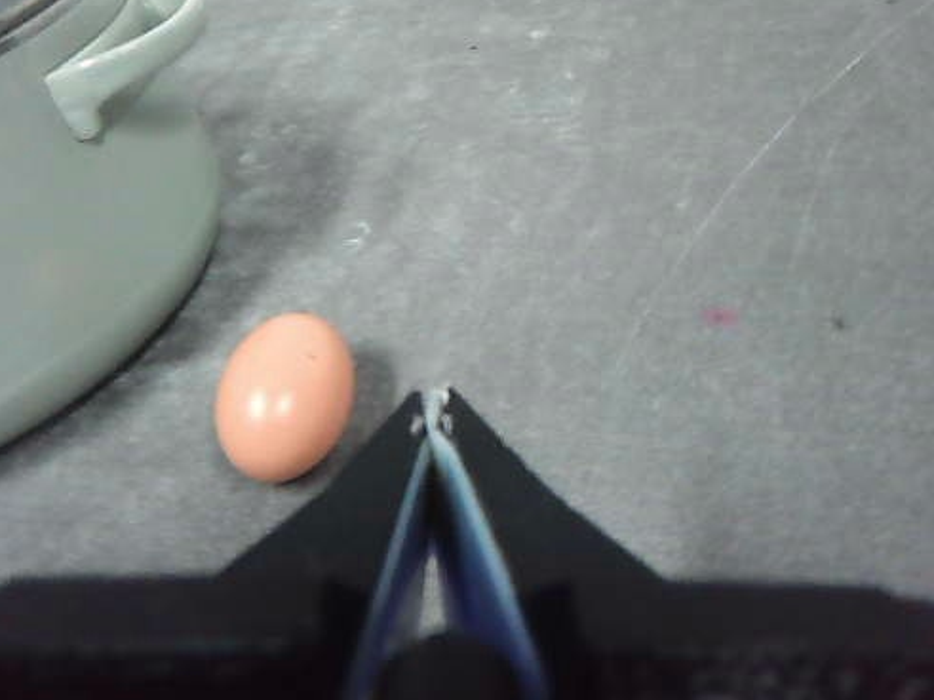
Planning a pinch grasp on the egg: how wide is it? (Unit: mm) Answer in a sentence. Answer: For the egg, the width is 42 mm.
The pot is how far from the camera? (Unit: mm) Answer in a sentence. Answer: By my estimate, the pot is 271 mm from the camera.
